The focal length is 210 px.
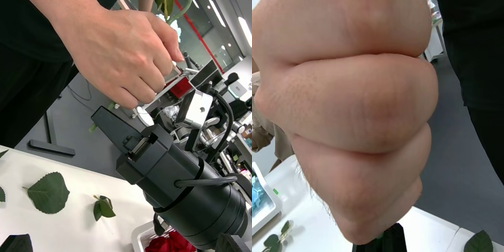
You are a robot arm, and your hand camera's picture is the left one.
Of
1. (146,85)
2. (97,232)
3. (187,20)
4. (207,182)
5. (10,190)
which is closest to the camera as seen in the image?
(207,182)

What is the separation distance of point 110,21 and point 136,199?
1.961ft

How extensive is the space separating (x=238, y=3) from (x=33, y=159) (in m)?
6.03

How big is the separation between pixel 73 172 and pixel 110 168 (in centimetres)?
153.3

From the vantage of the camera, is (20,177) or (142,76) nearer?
(142,76)

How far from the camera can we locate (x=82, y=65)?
0.23 metres

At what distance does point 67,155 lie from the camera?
1.71 metres

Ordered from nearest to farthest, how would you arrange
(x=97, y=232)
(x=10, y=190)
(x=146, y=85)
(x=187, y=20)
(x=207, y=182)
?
(x=207, y=182) < (x=146, y=85) < (x=10, y=190) < (x=97, y=232) < (x=187, y=20)

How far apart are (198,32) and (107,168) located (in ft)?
16.02

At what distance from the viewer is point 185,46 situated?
5661 mm

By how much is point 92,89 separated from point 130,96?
9.137 feet

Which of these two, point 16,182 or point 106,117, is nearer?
point 106,117

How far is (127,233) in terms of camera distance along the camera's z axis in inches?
21.98

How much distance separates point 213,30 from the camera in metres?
5.39

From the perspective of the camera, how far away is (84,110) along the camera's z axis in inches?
94.20

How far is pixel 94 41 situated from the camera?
21.9cm

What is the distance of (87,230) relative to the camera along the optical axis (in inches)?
18.48

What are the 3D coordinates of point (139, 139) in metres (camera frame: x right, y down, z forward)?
(0.013, 0.014, 0.208)

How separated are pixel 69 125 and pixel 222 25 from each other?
5119 millimetres

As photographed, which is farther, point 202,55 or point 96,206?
point 202,55

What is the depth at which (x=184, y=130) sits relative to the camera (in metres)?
2.29

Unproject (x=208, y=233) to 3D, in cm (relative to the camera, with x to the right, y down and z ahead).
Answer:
(8.6, 11.2, 20.7)

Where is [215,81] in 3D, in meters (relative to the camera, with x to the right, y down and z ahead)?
(1.291, -0.649, 3.026)
